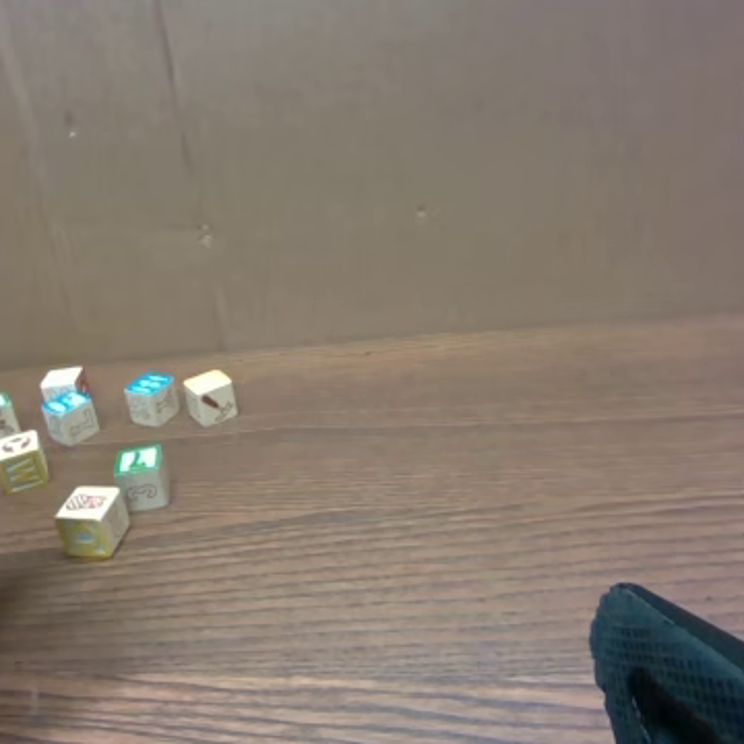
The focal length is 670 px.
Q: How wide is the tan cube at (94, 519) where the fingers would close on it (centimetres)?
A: 4.2 centimeters
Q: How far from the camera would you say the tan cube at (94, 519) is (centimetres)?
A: 38.9 centimeters
